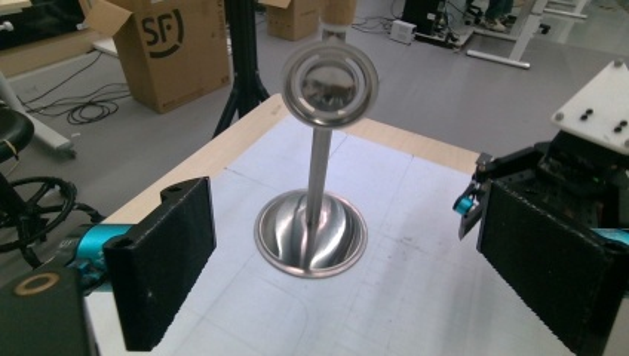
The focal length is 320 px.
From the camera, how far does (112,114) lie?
1.708 meters

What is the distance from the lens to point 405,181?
514 mm

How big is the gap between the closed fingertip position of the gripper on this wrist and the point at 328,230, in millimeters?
311

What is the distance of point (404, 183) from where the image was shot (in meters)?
0.511

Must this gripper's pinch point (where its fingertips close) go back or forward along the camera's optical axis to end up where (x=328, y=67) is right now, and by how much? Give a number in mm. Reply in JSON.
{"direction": "forward", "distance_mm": 123}

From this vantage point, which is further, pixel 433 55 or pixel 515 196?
pixel 433 55

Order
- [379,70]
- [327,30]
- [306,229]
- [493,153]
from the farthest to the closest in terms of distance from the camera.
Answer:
[379,70]
[493,153]
[306,229]
[327,30]

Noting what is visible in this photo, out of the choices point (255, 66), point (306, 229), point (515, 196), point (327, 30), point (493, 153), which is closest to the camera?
point (515, 196)

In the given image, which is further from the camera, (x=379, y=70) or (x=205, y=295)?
(x=379, y=70)

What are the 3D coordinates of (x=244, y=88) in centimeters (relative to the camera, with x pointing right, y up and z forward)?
(-31.7, 40.2, 144.1)

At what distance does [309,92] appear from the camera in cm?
24.9

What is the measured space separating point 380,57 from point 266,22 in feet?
3.740

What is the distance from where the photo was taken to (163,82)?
1665 mm

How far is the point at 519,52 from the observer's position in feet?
8.520

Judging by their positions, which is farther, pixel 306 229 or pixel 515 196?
pixel 306 229

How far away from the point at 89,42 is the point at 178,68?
3.660ft

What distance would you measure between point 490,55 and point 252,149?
111.65 inches

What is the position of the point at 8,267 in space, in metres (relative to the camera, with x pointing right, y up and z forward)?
(-0.989, -0.290, 1.033)

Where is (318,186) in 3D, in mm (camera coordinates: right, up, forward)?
(4, -9, 367)

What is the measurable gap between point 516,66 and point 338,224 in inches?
111.92

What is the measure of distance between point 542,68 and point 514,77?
15.83 inches

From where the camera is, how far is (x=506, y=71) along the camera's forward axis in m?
2.480

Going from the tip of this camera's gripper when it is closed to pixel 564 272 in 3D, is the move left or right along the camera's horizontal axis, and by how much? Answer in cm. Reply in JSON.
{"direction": "right", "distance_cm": 4.6}

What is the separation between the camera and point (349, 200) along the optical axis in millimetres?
472

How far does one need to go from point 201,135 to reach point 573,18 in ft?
15.100

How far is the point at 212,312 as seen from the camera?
33.7cm

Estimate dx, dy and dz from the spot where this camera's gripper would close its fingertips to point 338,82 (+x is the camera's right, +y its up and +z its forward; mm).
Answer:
(9, 79, 128)
